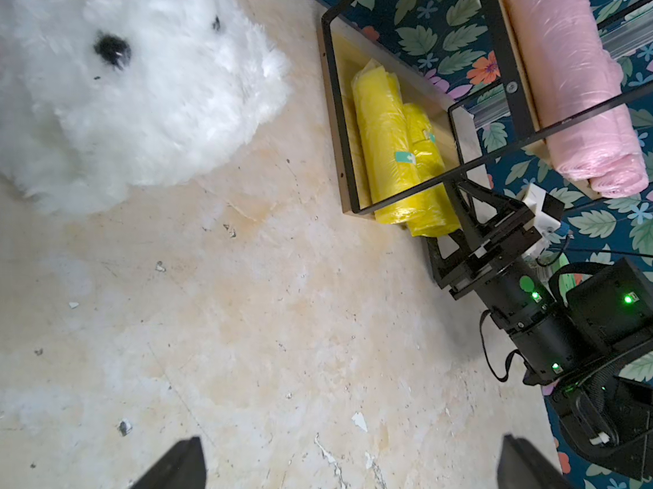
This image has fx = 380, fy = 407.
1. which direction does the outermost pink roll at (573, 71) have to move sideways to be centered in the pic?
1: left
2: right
1
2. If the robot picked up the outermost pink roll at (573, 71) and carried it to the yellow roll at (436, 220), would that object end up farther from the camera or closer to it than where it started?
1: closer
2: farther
2
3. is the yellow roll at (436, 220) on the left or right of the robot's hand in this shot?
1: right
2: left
1
